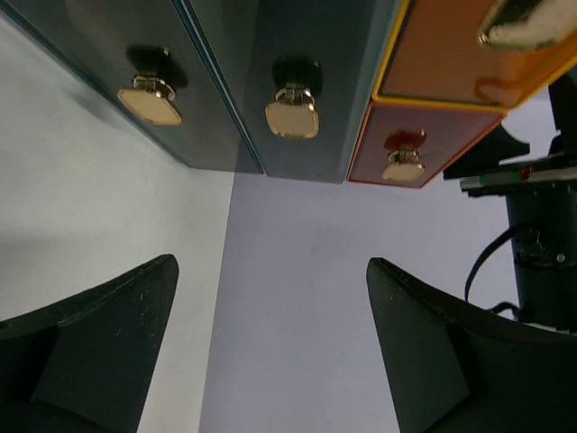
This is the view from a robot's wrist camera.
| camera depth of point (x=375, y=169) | 29.5cm. |
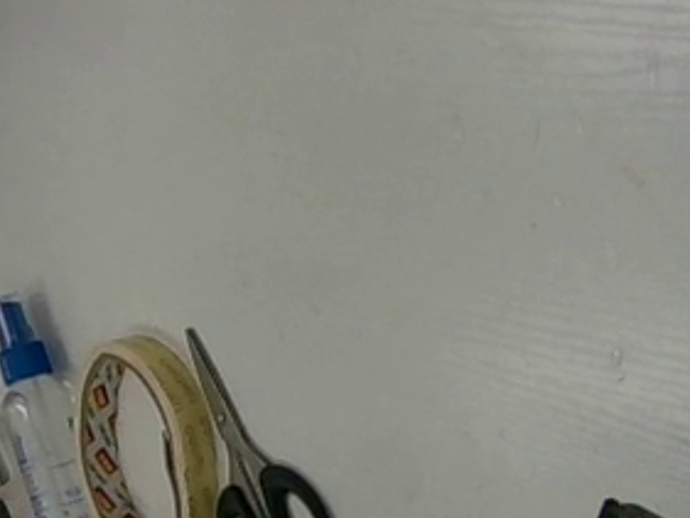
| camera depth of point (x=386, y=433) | 34.2cm. |
